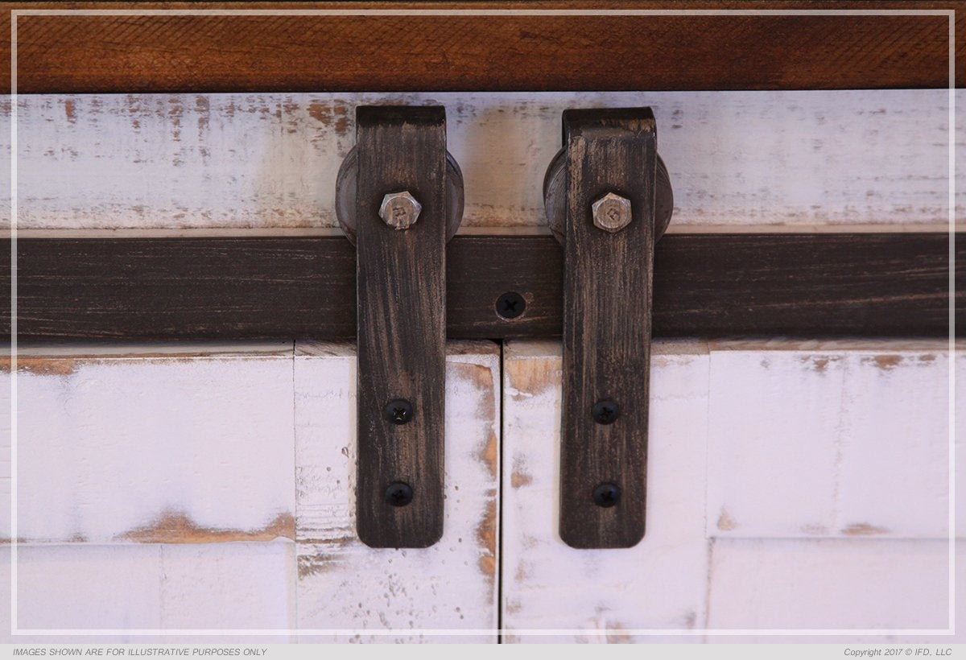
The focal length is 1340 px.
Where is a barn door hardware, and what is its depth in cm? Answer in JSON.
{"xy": [402, 315], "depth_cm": 45.3}
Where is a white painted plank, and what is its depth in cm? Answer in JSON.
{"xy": [487, 144], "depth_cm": 46.6}
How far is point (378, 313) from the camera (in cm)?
45.3
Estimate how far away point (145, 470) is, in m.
0.475
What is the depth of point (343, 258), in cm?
46.4
